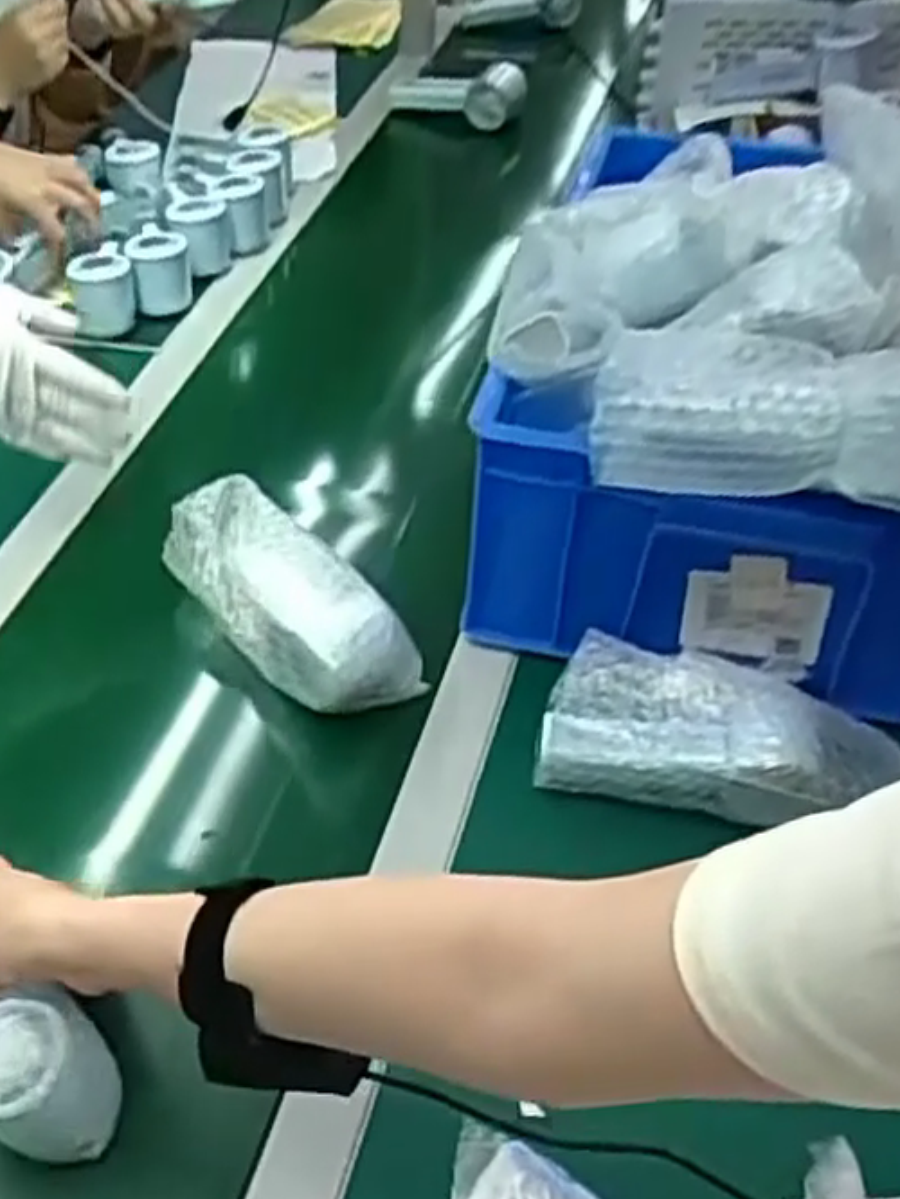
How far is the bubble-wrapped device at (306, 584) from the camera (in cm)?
81.2
